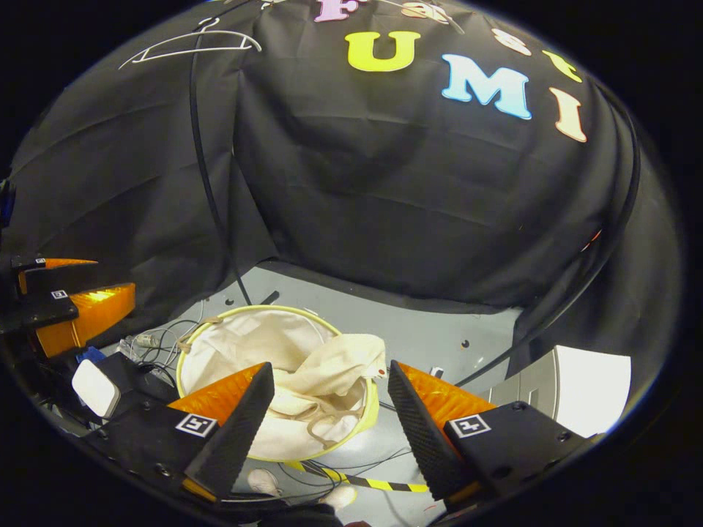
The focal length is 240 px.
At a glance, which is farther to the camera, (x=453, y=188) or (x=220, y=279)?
(x=220, y=279)

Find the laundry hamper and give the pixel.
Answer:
[189, 350]

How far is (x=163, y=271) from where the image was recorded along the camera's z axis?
0.80 metres

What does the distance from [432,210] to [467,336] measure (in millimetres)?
658

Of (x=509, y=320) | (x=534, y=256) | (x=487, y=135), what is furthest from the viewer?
(x=509, y=320)

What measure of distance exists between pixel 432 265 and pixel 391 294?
0.26m

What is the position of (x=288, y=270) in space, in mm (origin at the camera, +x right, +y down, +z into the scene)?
(-322, 40, 1171)

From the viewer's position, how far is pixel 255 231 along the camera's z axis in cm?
105.8

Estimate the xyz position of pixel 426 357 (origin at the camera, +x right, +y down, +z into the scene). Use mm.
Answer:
(316, 435, 859)

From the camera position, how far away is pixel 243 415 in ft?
0.25

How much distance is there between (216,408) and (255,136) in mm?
1045

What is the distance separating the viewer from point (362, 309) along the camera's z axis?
1042 mm

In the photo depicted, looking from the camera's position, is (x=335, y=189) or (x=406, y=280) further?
(x=406, y=280)

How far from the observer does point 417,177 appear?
2.591ft

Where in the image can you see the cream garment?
(310, 387)

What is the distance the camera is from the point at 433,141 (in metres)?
0.69

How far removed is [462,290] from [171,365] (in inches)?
54.95

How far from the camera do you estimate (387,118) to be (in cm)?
67.4

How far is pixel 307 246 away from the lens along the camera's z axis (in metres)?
1.07
